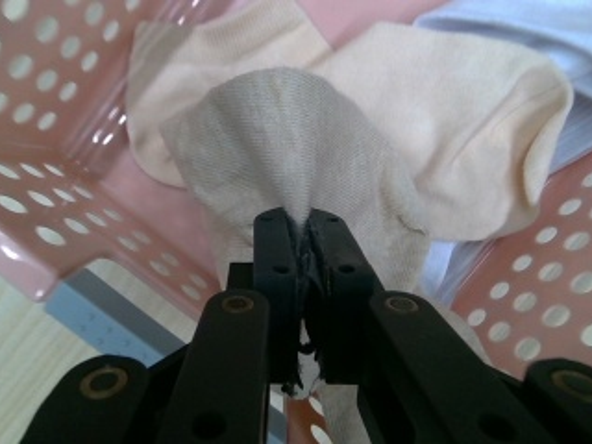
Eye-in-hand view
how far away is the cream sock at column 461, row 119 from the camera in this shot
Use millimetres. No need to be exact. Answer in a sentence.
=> The camera is 165 millimetres from the cream sock at column 461, row 119.
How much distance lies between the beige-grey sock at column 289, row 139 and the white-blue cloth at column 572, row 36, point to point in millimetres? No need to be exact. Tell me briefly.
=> Estimated: 121 millimetres.
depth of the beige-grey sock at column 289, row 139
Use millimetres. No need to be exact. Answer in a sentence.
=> I'd say 110 millimetres.
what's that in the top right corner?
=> a pale white-blue cloth
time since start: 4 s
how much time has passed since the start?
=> 4 seconds have passed since the start.
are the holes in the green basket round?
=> the basket is pink, but yes
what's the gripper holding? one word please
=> sock
